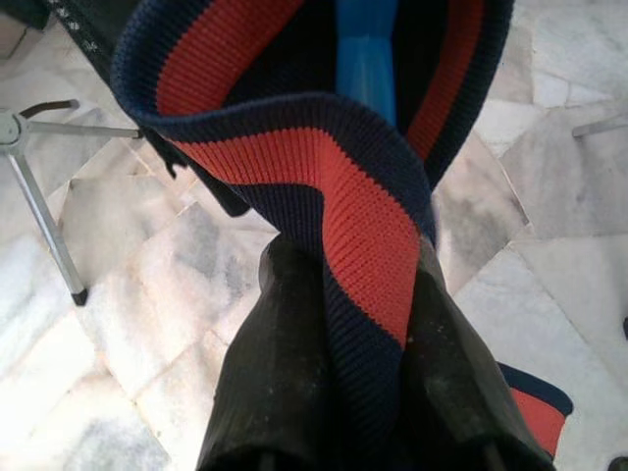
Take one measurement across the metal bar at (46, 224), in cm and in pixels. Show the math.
Physical size ≈ 32.7 cm
Endpoints: (14, 154), (83, 303)
Size in pixels = √((83 - 14)² + (303 - 154)²) = 164 px
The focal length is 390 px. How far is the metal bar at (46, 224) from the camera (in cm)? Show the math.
Distance = focal length × physical size / size in pixels = 390 × 32.7 / 164 = 77.8 cm
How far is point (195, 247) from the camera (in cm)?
84.9
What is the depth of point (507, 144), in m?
0.83
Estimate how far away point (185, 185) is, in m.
0.91
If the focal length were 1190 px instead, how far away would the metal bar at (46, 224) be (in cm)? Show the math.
Distance = focal length × physical size / size in pixels = 1190 × 32.7 / 164 = 237.3 cm
